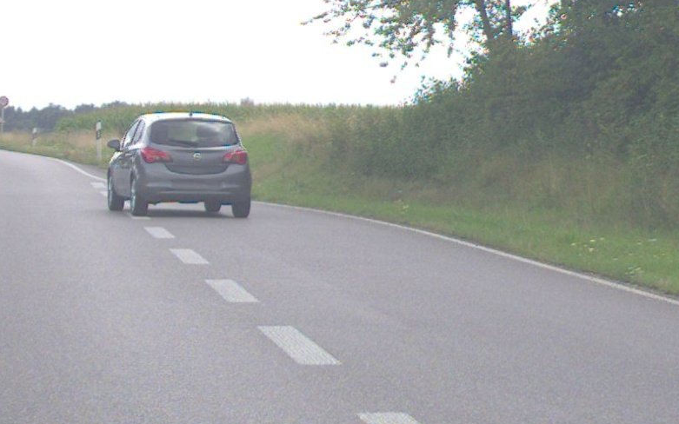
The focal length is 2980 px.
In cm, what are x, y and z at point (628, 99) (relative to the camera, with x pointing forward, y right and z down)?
(5089, 494, -191)

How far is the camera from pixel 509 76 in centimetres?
5450

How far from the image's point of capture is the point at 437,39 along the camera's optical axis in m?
61.4

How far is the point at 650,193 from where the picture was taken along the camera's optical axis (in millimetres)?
44985

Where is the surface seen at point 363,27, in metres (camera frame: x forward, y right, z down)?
(61.52, 0.50, -3.79)

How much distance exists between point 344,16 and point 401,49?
1.65 meters

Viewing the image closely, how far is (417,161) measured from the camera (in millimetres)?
56870

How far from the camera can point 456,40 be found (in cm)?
6171

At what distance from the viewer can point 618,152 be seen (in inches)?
1954

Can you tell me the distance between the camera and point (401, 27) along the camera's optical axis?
60975 mm

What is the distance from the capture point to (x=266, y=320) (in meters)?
21.3

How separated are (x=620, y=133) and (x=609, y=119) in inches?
170

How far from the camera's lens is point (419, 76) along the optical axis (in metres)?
61.7

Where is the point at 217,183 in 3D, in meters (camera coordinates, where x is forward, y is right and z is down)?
(41.70, -1.70, -0.40)
